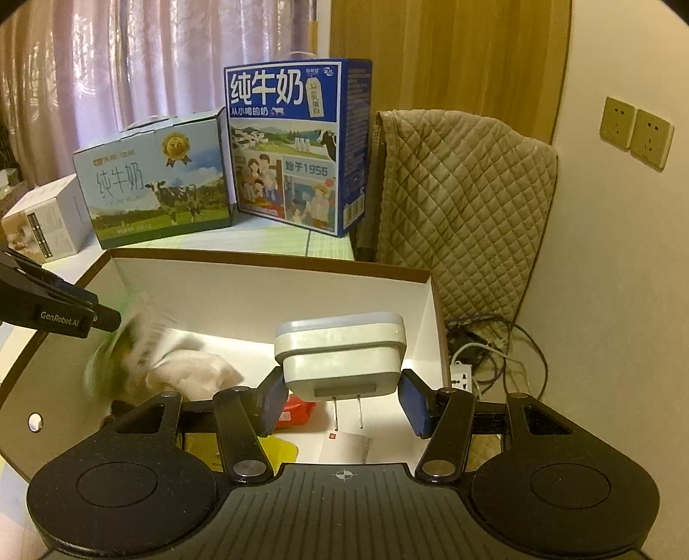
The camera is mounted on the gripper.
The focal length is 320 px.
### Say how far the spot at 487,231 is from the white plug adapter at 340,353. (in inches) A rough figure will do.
I'd say 25 inches.

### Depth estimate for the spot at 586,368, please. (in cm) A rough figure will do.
52 centimetres, roughly.

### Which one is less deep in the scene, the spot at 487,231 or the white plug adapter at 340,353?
The white plug adapter at 340,353 is nearer the lens.

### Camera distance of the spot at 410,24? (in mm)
It's roughly 407 millimetres from the lens.

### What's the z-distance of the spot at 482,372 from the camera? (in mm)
That's 710 millimetres.

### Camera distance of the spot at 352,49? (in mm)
I'd estimate 439 millimetres.

